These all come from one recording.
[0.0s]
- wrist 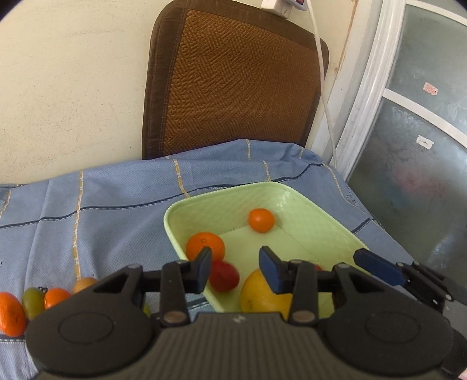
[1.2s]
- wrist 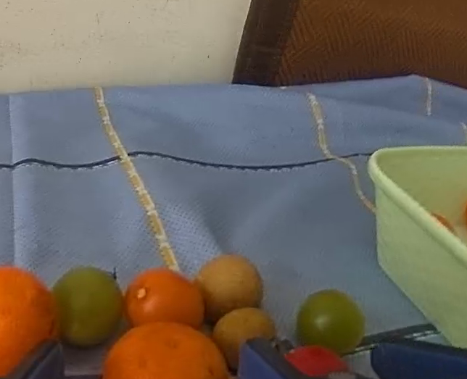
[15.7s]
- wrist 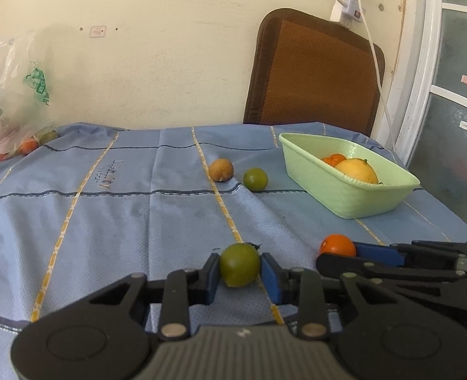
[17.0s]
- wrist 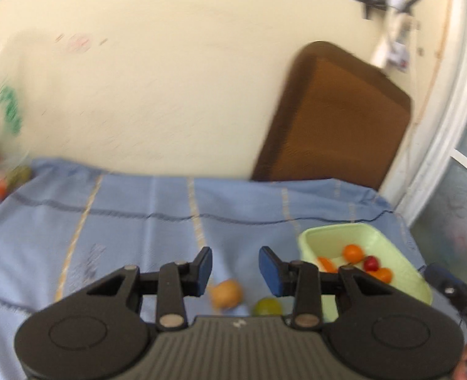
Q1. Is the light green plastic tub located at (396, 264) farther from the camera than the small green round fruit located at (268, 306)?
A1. yes

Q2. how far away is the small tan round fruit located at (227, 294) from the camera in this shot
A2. roughly 0.197 m

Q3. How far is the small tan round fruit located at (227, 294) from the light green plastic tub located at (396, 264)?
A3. roughly 0.262 m

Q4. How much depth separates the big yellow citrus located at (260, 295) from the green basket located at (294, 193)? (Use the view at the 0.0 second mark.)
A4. roughly 0.127 m

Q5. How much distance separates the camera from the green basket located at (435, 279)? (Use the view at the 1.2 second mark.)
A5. roughly 0.239 m

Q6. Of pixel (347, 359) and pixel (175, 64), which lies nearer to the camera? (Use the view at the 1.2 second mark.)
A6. pixel (347, 359)

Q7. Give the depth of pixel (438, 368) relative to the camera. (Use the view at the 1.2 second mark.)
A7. roughly 0.162 m

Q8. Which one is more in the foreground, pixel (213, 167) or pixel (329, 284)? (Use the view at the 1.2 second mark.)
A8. pixel (329, 284)

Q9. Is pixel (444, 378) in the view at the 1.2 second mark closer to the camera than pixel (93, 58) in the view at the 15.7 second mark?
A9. yes

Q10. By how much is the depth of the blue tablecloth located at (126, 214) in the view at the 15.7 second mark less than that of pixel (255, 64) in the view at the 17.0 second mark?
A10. 0.106 m

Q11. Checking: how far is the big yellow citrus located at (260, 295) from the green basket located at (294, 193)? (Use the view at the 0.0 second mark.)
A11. roughly 0.160 m

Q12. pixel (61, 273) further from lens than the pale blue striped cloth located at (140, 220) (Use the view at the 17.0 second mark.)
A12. no

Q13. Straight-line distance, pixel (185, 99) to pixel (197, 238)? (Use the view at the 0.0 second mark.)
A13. roughly 0.220 m

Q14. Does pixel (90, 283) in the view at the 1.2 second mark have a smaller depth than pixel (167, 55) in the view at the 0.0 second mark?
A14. yes

